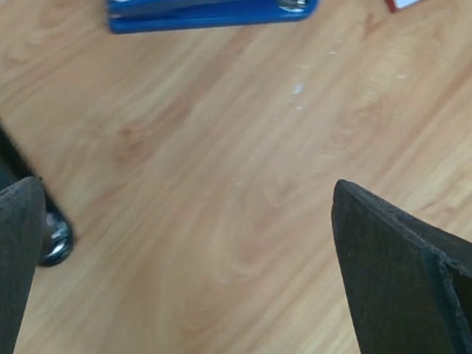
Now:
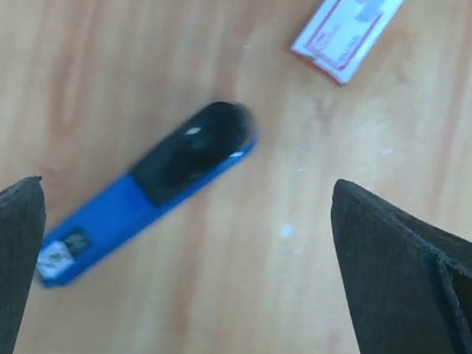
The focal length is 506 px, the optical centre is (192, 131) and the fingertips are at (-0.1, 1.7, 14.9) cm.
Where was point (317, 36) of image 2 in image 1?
out of view
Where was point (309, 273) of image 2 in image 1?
[298, 126]
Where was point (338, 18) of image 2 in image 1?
out of view
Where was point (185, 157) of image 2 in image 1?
out of view
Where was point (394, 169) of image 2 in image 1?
[401, 90]
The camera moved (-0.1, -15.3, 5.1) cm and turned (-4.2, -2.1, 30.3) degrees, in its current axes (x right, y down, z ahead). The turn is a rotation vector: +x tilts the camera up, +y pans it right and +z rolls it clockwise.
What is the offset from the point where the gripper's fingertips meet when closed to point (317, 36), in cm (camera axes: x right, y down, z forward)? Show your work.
In image 1: out of view, so can't triangulate
Depth by eye ≈ 29.9 cm
Right of the camera = (x − centre x) × depth ÷ focal length = (317 − 192) × 29.9 ÷ 506 = 7.4 cm
Down from the camera = (y − centre y) × depth ÷ focal length = (36 − 131) × 29.9 ÷ 506 = -5.6 cm
Offset = (right, down, depth) − fingertips = (7.4, -5.6, 29.9) − (-0.1, 1.7, 14.9) = (7.5, -7.3, 15.0) cm
Between the fingers? no
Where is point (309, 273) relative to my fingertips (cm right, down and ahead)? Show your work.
In image 1: (298, 126)
Lens distortion: small
Without the rotation = (298, 126) rotated by (4.2, 2.1, -30.3) degrees = (291, 32)
Shift in y = 32 − 273 = -241 px
Pixels from centre = 32 − 131 = -99 px
Depth = (focal length × move down − pixels from centre × move ahead) ÷ shift = (506 × (-15.3) − (-99) × 5.1) ÷ (-241) = (-7741.8 − (-504.9)) ÷ (-241) = -7236.9 ÷ (-241) = 30.0 cm
Right of the camera = (x − centre x) × depth ÷ focal length = (309 − 192) × 30.0 ÷ 506 = 6.9 cm
Down from the camera = (y − centre y) × depth ÷ focal length = (273 − 131) × 30.0 ÷ 506 = 8.4 cm
Offset = (right, down, depth) − fingertips = (6.9, 8.4, 30.0) − (-0.1, 1.7, 14.9) = (7.0, 6.7, 15.1) cm
Between the fingers? no
